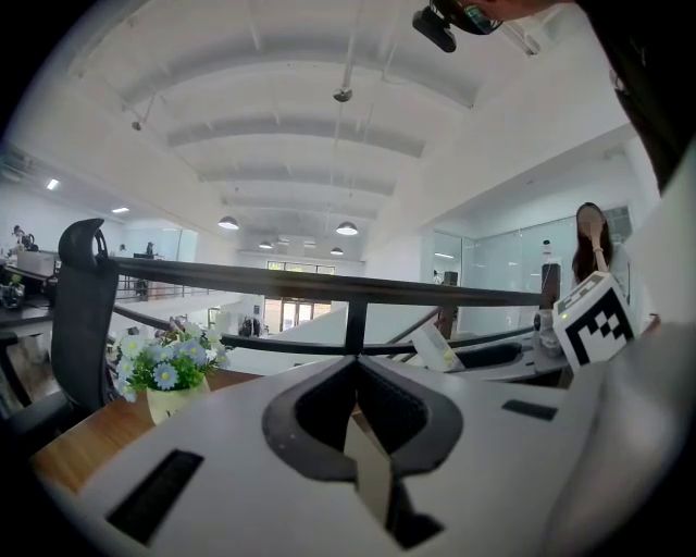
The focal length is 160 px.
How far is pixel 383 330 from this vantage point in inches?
82.37

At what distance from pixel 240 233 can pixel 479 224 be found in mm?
7373

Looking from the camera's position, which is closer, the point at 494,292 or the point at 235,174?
the point at 494,292

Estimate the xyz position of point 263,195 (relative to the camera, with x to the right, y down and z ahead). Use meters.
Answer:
(-2.653, -2.522, 4.374)

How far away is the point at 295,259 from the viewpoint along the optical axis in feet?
19.028

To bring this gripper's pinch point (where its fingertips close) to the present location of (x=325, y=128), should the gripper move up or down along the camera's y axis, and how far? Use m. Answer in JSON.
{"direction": "up", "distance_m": 2.804}

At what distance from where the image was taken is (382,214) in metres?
4.913

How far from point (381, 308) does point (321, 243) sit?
452.2 cm

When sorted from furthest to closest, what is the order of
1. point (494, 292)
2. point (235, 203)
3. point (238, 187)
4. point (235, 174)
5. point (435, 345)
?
point (235, 203), point (238, 187), point (235, 174), point (494, 292), point (435, 345)

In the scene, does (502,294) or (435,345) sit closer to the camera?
(435,345)

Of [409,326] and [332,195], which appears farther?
[332,195]

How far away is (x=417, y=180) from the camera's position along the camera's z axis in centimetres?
308.5

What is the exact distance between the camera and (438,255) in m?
3.626

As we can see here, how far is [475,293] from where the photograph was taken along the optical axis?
1.872 ft

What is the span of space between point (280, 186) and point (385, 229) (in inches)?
128.18

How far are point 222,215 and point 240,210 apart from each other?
0.658 metres

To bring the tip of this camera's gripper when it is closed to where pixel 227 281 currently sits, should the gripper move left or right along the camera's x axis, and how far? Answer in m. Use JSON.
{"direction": "left", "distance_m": 0.370}

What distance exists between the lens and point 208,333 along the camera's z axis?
210mm

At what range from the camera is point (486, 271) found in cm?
327.9

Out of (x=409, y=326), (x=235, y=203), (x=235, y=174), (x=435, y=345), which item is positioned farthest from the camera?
(x=235, y=203)

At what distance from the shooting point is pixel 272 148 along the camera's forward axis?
2823 mm

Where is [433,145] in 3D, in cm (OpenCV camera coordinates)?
(156.8, -251.4, 241.6)

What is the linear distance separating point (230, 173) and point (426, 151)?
190.16 inches

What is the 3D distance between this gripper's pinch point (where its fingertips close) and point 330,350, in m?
0.425

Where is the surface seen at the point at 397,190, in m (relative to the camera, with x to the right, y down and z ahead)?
(1.236, -2.292, 3.955)

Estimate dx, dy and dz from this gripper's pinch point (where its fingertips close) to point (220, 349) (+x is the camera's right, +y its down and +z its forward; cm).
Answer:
(-22.8, 6.9, 11.2)

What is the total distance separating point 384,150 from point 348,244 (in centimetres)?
365.5
